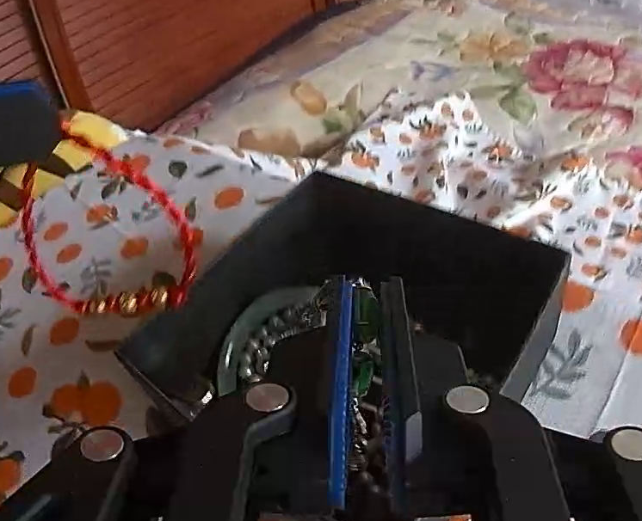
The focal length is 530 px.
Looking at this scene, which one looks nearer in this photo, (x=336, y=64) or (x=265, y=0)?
(x=336, y=64)

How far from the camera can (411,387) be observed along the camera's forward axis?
0.286 feet

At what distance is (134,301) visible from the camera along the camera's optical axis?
11.43 inches

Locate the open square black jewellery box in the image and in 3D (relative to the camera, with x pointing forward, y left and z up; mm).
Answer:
[455, 263], at (216, -56, -2)

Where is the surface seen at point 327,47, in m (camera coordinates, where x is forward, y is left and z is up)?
(1.002, -0.009, 0.424)

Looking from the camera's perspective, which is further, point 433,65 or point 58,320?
point 433,65

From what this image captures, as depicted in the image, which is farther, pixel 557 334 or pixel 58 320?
pixel 58 320

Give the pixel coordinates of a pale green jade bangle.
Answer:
(239, 348)

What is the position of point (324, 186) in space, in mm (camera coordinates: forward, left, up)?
(244, -2, 34)

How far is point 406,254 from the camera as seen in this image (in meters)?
0.232

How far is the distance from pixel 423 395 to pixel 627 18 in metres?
2.033

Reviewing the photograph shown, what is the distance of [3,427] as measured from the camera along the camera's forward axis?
23.7 centimetres

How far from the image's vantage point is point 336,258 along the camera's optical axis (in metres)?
0.263

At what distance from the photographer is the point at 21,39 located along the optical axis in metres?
0.746

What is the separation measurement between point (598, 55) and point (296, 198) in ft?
3.147

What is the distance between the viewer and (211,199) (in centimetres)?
34.5

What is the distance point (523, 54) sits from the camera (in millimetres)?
964

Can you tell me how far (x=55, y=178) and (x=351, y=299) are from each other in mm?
552

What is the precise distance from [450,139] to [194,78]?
575 millimetres
